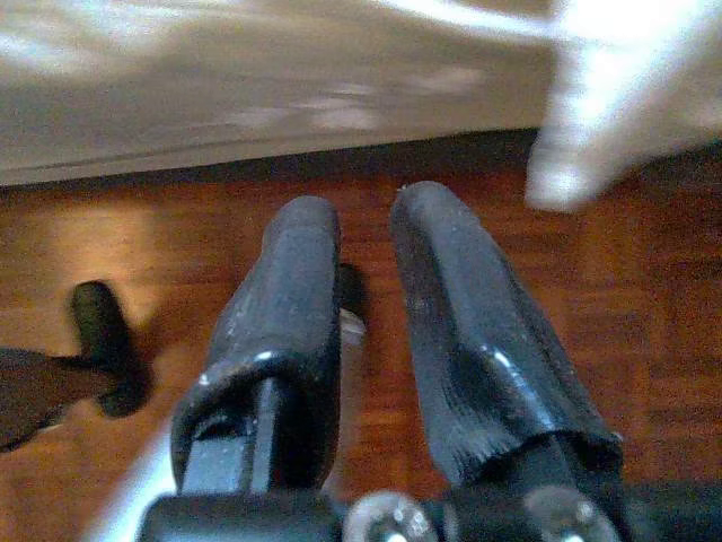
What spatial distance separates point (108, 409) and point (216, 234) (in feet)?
0.976

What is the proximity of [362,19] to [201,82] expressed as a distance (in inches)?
4.35

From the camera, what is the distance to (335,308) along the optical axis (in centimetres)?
6.4

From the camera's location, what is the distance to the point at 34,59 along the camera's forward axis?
245mm

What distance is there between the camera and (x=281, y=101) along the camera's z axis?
32.8 cm

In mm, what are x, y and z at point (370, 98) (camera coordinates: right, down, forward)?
(11, -126, 338)

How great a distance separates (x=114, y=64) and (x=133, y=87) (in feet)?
0.075

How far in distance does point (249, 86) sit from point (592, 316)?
602mm

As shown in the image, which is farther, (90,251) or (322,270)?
(90,251)

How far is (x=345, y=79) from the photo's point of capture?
1.005 ft

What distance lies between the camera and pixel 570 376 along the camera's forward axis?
2.42 inches

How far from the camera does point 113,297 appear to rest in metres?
0.655

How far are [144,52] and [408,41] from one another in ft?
0.483

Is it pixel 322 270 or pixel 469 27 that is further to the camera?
pixel 469 27

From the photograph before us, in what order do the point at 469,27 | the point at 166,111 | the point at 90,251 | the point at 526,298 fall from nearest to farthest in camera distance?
the point at 526,298 < the point at 469,27 < the point at 166,111 < the point at 90,251

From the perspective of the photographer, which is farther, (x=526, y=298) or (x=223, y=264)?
(x=223, y=264)

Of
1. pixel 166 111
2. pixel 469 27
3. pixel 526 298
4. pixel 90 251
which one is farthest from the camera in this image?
pixel 90 251

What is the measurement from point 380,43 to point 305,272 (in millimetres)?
238

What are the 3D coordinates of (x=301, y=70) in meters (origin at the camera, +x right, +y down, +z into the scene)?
(-0.035, -0.125, 0.287)

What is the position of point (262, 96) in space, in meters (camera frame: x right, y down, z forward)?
(-0.066, -0.119, 0.315)

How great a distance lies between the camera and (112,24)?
232 millimetres

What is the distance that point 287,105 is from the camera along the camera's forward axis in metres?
0.335

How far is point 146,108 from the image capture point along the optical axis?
30.5 cm
